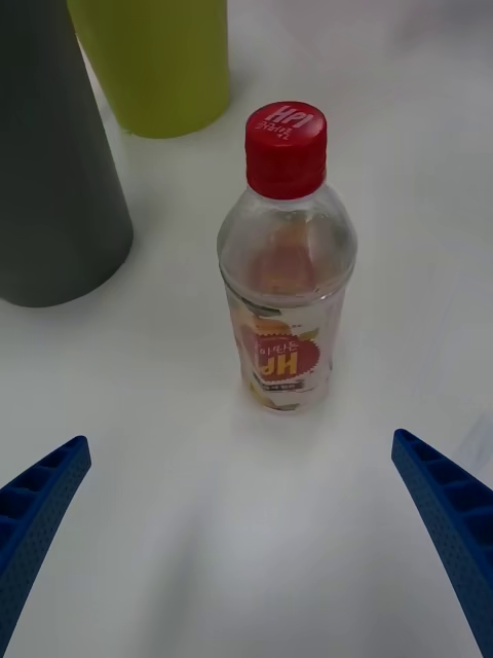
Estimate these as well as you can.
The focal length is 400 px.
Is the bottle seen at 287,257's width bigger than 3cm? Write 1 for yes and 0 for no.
1

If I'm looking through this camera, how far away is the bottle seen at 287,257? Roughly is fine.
7in.

